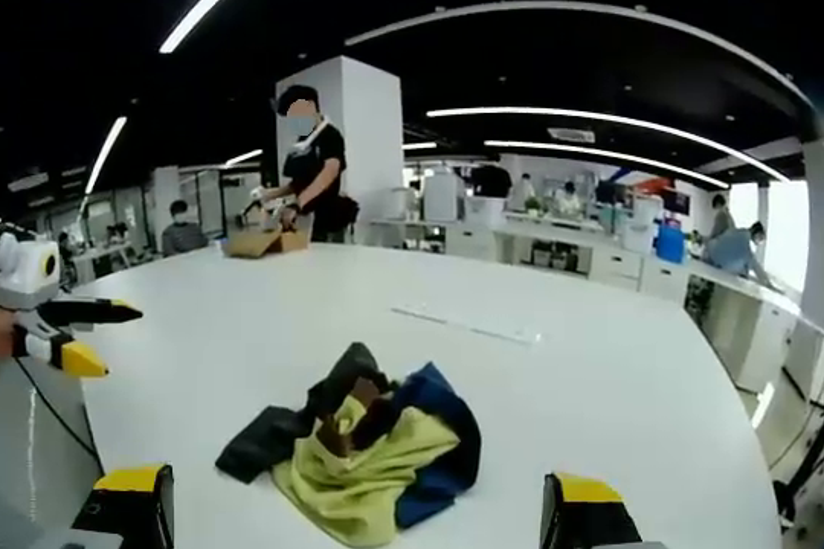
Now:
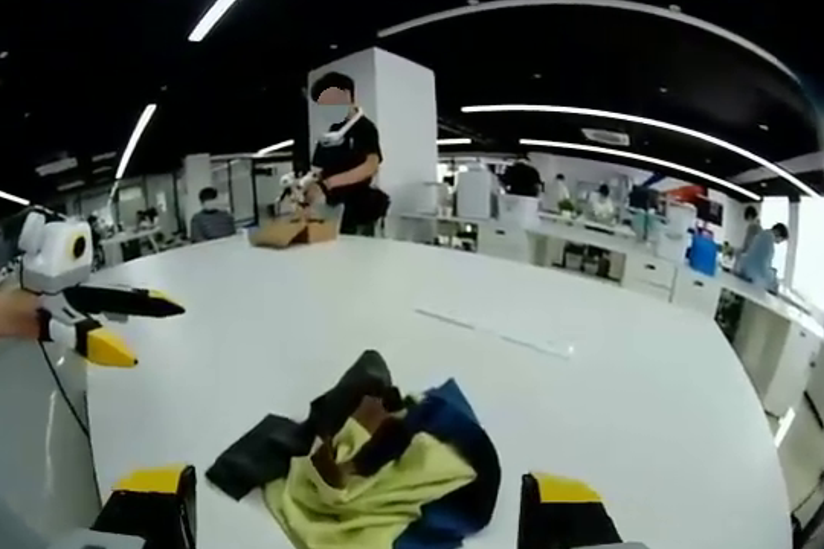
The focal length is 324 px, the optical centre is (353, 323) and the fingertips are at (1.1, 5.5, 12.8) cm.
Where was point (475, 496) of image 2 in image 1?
[461, 459]
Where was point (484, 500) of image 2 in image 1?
[469, 462]
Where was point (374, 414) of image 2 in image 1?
[367, 392]
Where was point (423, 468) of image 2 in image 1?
[413, 438]
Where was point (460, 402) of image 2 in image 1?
[440, 381]
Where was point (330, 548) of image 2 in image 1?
[339, 512]
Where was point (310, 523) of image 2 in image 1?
[318, 494]
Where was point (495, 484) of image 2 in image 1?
[476, 447]
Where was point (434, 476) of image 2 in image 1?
[423, 443]
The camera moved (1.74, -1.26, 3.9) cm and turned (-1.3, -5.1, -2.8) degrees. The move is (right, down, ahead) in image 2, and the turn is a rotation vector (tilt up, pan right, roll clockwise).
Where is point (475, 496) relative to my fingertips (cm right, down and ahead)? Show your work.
Same point in image 1: (461, 459)
Lens distortion: too large to triangulate
Estimated depth ≈ 20.3 cm
Right of the camera ≈ 9.0 cm
Down from the camera ≈ 12.7 cm
Offset = (right, down, depth) − fingertips = (9.0, 12.7, 20.3) − (1.1, 5.5, 12.8) = (7.9, 7.2, 7.5) cm
Between the fingers? no
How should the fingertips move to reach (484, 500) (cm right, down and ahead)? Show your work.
Same point in image 1: (469, 462)
Lens distortion: too large to triangulate
Estimated depth ≈ 19.7 cm
Right of the camera ≈ 9.6 cm
Down from the camera ≈ 12.9 cm
Offset = (right, down, depth) − fingertips = (9.6, 12.9, 19.7) − (1.1, 5.5, 12.8) = (8.5, 7.4, 6.9) cm
Between the fingers? no
